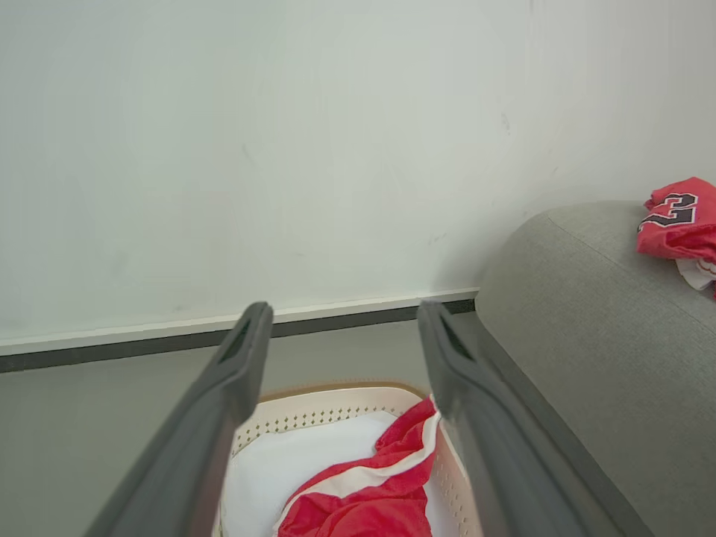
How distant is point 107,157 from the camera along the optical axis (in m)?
0.462

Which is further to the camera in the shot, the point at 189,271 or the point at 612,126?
the point at 612,126

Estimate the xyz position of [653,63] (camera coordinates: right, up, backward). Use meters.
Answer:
(0.526, 0.366, -0.668)

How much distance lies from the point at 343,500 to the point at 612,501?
37.5 cm

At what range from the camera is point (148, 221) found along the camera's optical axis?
524mm

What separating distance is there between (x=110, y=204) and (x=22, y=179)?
0.104m

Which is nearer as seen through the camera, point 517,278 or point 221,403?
point 221,403

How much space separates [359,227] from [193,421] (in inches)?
23.70

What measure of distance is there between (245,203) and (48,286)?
0.330 metres

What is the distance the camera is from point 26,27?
36.7cm

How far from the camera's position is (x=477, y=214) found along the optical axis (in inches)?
28.95

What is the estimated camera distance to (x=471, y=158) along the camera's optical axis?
659 millimetres

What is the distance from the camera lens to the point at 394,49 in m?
0.517

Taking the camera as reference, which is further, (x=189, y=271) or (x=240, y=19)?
(x=189, y=271)

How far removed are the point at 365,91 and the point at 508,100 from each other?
0.822 ft

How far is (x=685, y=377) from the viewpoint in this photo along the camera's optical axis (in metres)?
0.399

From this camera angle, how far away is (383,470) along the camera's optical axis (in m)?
0.431

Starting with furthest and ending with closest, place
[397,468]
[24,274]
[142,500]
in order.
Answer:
[24,274] > [397,468] > [142,500]

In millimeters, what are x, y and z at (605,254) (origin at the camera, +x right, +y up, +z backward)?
(337, 19, -512)

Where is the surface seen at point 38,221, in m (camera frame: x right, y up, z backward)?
(-0.443, 0.066, -0.469)

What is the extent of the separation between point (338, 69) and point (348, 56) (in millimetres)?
21

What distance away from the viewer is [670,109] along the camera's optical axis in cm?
74.4

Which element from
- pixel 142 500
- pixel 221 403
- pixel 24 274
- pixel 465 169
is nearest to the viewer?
pixel 142 500
